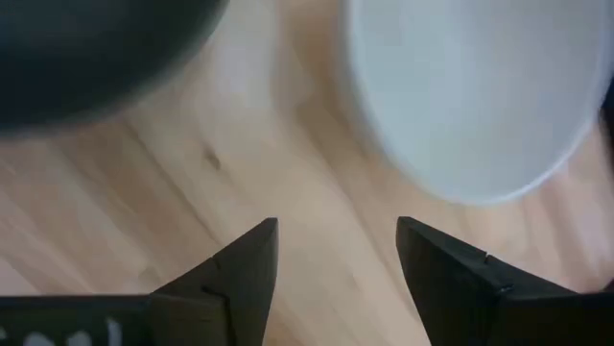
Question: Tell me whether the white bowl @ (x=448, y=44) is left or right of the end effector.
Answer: right

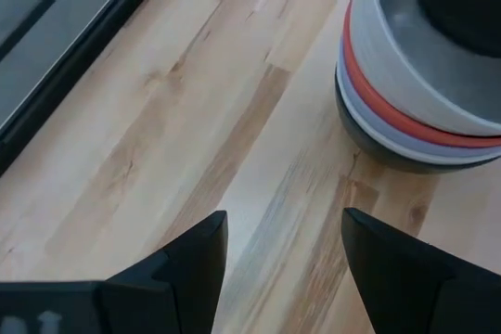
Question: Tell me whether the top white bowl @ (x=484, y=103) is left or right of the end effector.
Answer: right

